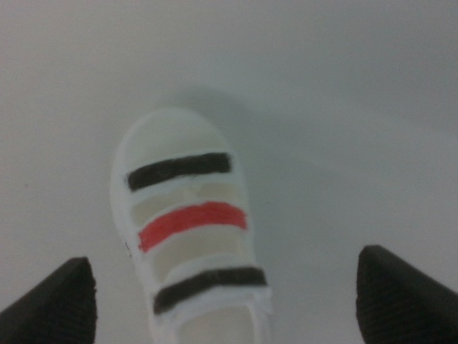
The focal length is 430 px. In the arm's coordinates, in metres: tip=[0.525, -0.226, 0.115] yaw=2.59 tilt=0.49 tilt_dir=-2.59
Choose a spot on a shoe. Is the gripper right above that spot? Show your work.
Shoe: pixel (188, 238)
Spot straight below the gripper: (205, 267)
Offset right in the picture ≈ -0.006 m
Offset up in the picture ≈ 0.009 m
Picture right, in the arm's axes = (cos(yaw), sin(yaw)) = (cos(2.59), sin(2.59)) = (-0.852, 0.524)
Picture up, in the arm's axes = (-sin(yaw), cos(yaw)) = (-0.524, -0.852)
Move = offset right · picture right + offset up · picture up = -0.006 · (-0.852, 0.524) + 0.009 · (-0.524, -0.852) = (0.000, -0.011) m
New position = tip + move = (0.525, -0.226) + (0.000, -0.011) = (0.525, -0.237) m
Length of the move = √(0.000² + (-0.011)²) = 0.011 m
Lined up (within 0.02 m)? 0.011 < 0.02, so yes
